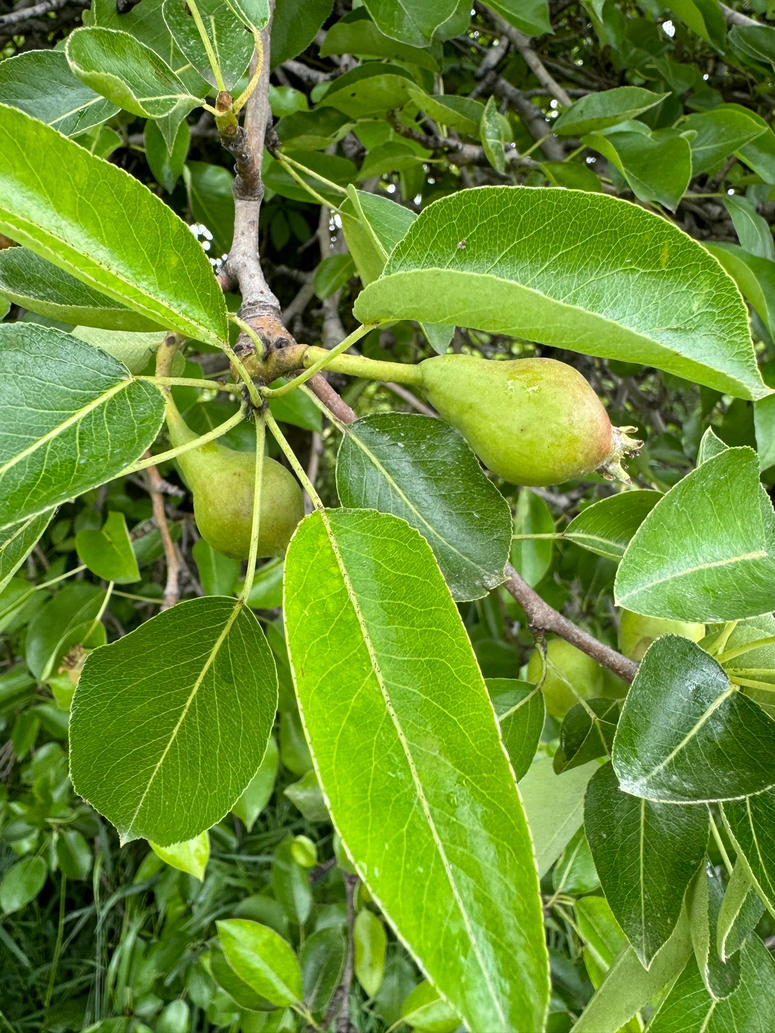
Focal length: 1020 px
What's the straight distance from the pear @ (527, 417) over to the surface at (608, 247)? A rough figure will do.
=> 4 cm
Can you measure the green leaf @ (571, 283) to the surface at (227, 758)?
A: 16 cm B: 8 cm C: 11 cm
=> C: 11 cm
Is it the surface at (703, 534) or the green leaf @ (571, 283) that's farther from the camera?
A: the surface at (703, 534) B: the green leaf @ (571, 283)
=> A: the surface at (703, 534)
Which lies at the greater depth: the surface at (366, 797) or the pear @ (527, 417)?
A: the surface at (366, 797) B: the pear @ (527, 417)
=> B: the pear @ (527, 417)
